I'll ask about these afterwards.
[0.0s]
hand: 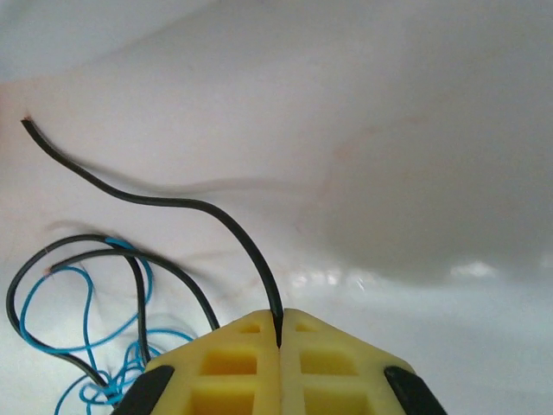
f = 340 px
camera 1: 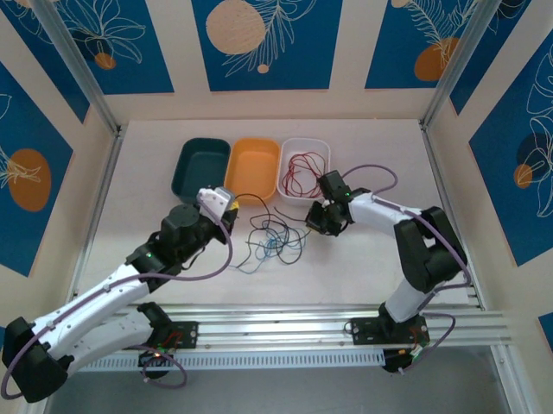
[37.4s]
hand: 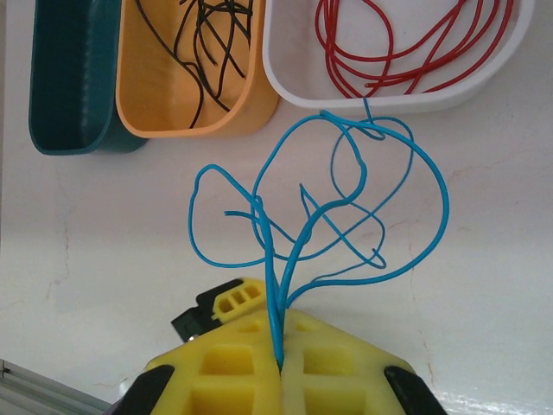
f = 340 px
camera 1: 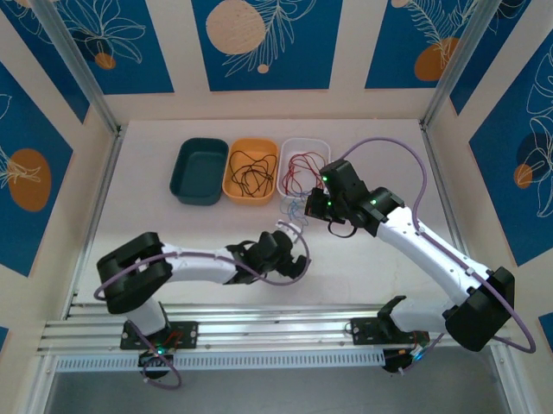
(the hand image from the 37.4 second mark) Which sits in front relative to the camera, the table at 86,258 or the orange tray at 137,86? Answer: orange tray
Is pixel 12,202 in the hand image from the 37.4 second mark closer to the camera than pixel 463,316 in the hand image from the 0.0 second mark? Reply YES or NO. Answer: NO
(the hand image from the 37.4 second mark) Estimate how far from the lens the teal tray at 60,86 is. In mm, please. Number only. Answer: 429
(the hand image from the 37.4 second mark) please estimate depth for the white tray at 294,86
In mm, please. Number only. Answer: 264
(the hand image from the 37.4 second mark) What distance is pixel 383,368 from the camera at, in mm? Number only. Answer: 63
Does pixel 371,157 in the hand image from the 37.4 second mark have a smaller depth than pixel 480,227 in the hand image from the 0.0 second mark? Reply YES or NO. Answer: NO
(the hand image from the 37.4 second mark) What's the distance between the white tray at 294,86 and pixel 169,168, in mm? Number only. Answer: 184
